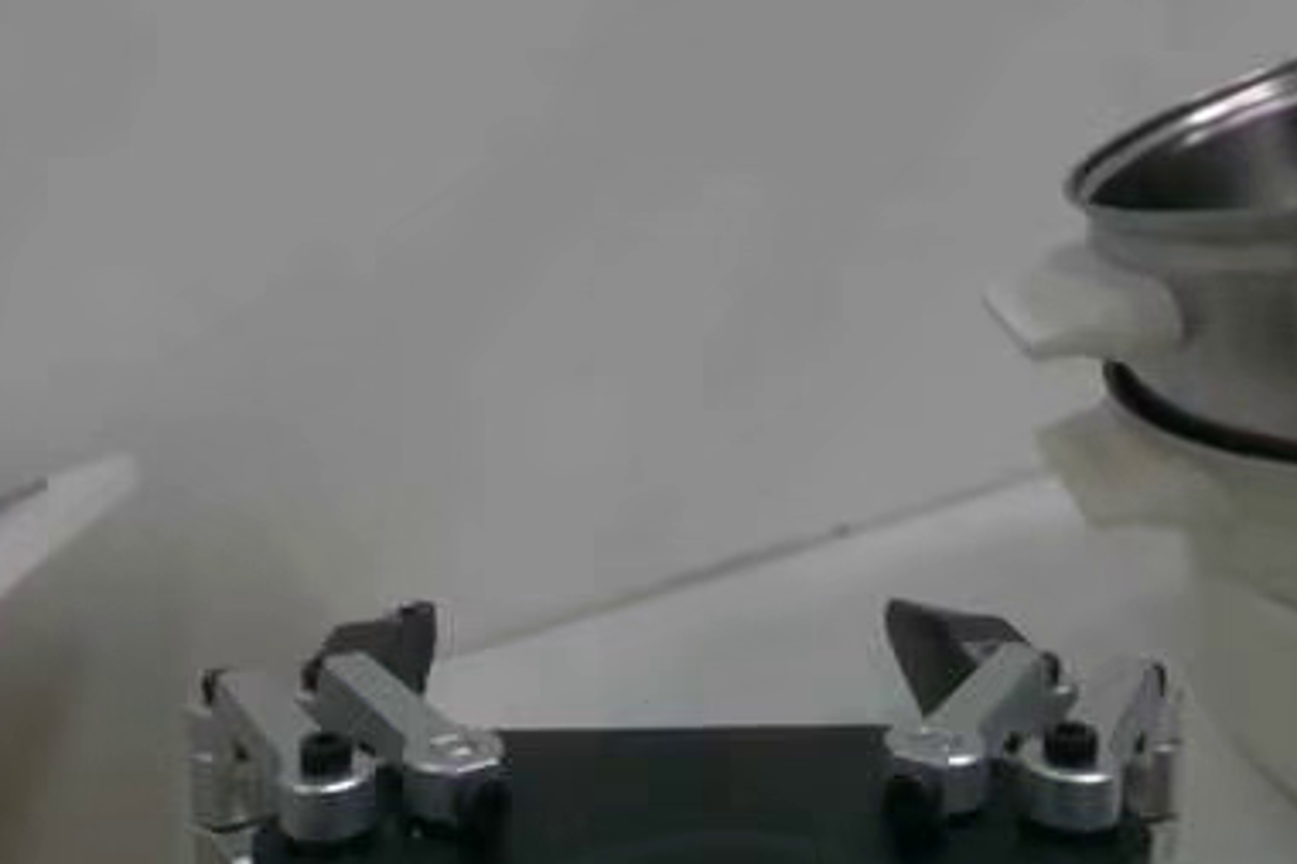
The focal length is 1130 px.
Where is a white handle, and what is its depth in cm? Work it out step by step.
Location: (1076, 305)
Endpoints: (988, 304), (1172, 298)
Apparent span = √((1172 − 988)² + (304 − 298)²) = 184 px
True span ≈ 6.0 cm
Distance from the camera = focal length × true span ÷ apparent span = 1130 × 6.0 ÷ 184 = 36.8 cm
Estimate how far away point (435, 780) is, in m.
0.16
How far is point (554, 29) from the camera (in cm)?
64.8
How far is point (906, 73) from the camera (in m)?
0.65
